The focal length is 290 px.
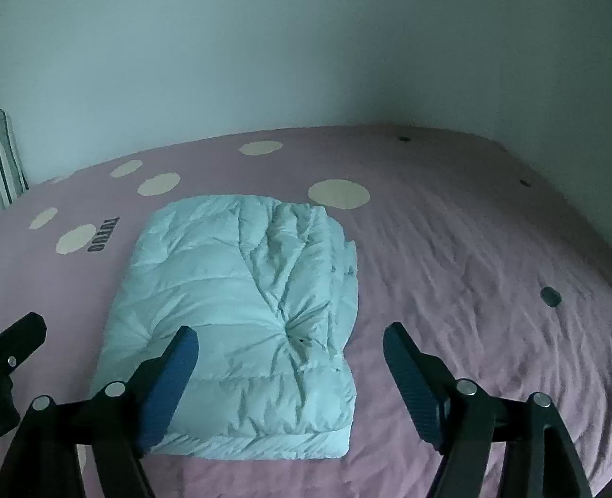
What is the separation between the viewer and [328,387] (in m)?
0.17

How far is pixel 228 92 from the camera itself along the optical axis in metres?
0.71

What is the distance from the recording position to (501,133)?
79.4cm

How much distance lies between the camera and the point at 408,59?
68.1 centimetres

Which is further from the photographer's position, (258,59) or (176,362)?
(258,59)

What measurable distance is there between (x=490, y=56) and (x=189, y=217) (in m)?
1.02

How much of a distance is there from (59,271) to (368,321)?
1.652 ft

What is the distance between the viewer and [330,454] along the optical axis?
0.579ft

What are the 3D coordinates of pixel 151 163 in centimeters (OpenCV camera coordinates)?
(-41.3, -23.3, 68.0)

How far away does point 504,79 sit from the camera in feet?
2.25

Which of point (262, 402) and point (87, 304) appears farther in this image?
point (87, 304)

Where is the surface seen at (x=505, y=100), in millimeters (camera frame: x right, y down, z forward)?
(693, -505, 721)

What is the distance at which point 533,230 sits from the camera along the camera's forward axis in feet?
1.35

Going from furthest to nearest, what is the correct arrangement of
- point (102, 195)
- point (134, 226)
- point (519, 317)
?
point (102, 195) > point (134, 226) > point (519, 317)

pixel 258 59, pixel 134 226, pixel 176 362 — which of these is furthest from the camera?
pixel 258 59

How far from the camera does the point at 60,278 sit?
1.173 feet

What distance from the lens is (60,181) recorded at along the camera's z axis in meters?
0.70

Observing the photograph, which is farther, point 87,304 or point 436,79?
point 436,79

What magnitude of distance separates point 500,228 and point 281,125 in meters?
0.64

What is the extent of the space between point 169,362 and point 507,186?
70.7 cm

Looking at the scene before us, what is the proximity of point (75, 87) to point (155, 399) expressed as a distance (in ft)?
3.37

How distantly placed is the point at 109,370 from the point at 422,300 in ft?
1.06

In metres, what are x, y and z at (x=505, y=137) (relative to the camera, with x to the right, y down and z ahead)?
(0.700, -0.386, 0.776)
